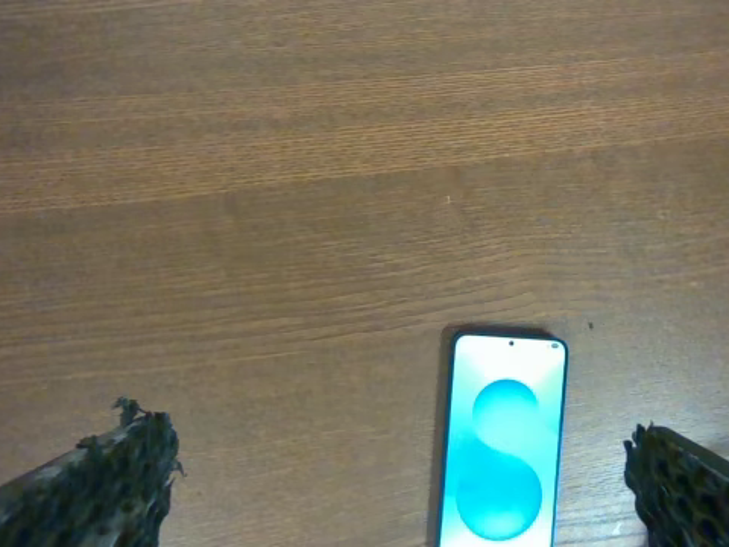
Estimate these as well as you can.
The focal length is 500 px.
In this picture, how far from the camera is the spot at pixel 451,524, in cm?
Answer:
30.8cm
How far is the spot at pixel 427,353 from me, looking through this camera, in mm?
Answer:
319mm
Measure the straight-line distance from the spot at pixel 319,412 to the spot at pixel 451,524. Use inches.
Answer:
4.3in
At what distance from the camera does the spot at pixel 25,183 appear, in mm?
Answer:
318mm
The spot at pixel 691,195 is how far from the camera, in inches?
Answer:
12.8in
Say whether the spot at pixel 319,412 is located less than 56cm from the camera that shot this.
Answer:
yep
